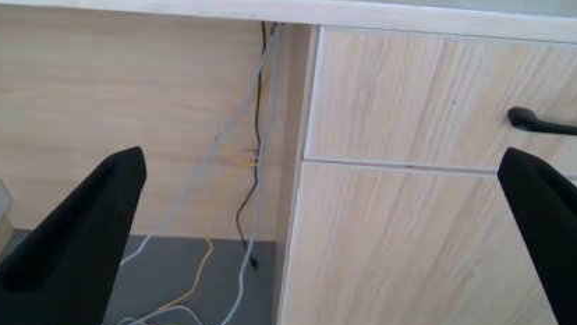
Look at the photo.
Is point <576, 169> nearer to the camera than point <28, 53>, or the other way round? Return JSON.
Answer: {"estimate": "point <576, 169>"}
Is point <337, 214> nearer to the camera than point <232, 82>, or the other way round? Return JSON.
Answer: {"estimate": "point <337, 214>"}
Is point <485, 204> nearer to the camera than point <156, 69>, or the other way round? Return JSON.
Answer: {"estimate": "point <485, 204>"}
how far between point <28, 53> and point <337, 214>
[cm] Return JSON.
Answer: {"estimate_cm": 76.6}
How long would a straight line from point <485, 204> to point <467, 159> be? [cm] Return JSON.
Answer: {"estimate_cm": 7.0}
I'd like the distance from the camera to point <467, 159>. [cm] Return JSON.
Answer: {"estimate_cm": 40.8}
